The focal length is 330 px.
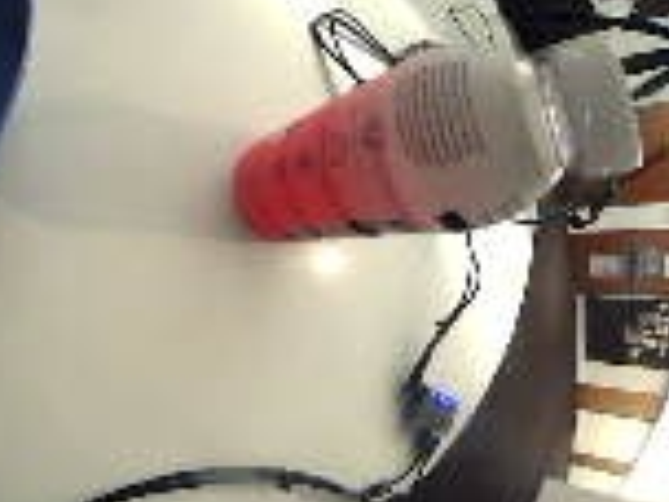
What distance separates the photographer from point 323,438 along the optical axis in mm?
234

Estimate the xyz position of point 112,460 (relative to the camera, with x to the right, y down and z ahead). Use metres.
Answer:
(-0.111, 0.113, 0.130)

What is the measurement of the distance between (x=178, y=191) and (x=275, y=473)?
18.9cm

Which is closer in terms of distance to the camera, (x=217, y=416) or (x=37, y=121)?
(x=37, y=121)

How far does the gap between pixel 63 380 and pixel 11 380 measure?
2.6 cm

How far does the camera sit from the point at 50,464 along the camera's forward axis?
106 millimetres

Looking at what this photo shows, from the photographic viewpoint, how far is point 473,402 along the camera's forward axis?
40.2 cm

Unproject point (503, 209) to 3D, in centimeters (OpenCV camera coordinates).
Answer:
(5.3, -1.3, 10.0)

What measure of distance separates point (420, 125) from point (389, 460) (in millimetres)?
311

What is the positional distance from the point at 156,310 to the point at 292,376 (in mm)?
104

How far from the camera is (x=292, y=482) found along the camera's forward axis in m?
0.200

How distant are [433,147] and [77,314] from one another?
16.5 centimetres

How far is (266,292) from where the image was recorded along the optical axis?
0.203 m

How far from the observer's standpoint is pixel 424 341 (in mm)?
327

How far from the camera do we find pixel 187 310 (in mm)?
166

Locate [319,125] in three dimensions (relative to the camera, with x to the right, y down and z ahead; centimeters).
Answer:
(-0.5, -5.4, 13.8)

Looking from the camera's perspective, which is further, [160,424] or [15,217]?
[160,424]

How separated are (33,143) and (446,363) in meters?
0.400

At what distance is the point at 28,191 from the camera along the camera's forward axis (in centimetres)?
11.0

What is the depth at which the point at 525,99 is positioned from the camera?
0.258 feet

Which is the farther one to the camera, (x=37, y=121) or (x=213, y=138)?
(x=213, y=138)
